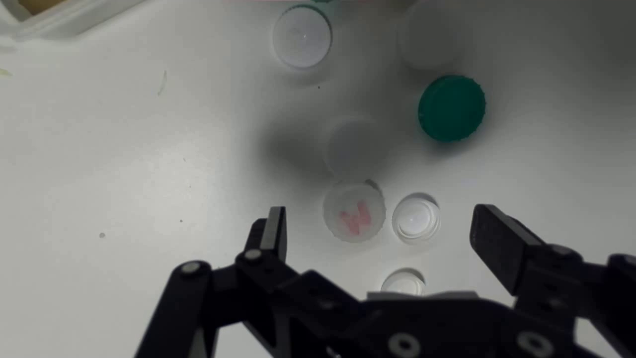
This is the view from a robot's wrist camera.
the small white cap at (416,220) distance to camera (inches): 9.0
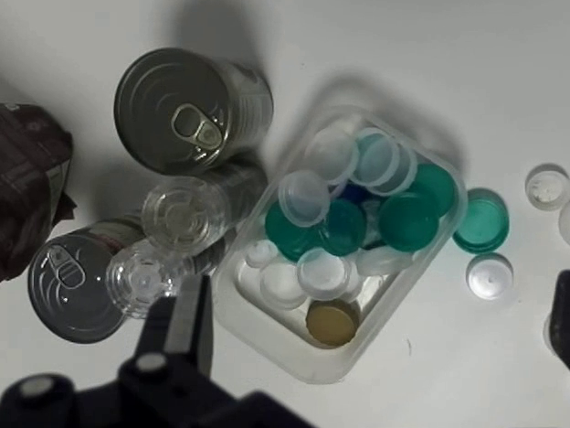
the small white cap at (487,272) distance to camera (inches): 17.4
